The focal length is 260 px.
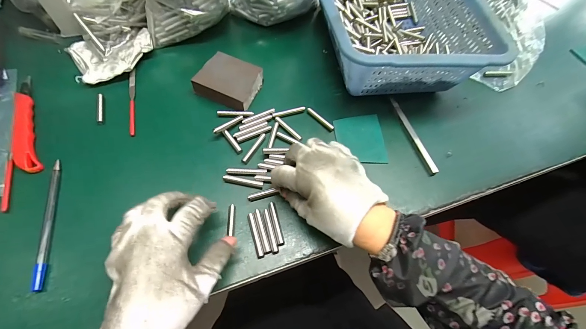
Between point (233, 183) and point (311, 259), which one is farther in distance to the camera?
point (233, 183)

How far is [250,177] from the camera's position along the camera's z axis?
318 mm

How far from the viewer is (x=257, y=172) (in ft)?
1.054

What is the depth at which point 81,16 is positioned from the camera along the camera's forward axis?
39.0 cm

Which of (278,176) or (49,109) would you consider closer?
(278,176)

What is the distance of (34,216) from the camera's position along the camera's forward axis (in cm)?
27.8

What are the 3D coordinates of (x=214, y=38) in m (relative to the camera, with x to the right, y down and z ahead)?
(-0.140, -0.224, 0.468)

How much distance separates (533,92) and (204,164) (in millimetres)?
580

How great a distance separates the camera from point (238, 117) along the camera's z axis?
0.358 m

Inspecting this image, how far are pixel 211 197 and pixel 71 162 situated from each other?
174mm

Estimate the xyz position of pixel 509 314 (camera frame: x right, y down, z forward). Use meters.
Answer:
(0.180, 0.125, 0.220)

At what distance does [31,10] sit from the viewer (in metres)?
0.419

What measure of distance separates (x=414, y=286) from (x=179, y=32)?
0.464 metres

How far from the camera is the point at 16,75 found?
1.242ft

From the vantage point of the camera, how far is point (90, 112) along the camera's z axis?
34.8 cm

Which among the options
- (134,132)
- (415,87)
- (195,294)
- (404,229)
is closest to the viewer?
(195,294)

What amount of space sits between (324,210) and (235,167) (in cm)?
13.4

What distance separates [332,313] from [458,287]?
0.222 metres

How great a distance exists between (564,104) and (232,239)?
2.013ft

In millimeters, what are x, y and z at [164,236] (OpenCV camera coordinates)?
(-105, 60, 217)

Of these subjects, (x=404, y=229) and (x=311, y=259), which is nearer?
(x=404, y=229)

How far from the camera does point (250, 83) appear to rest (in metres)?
0.368

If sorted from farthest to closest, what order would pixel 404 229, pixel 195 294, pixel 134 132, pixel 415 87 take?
pixel 415 87, pixel 134 132, pixel 404 229, pixel 195 294
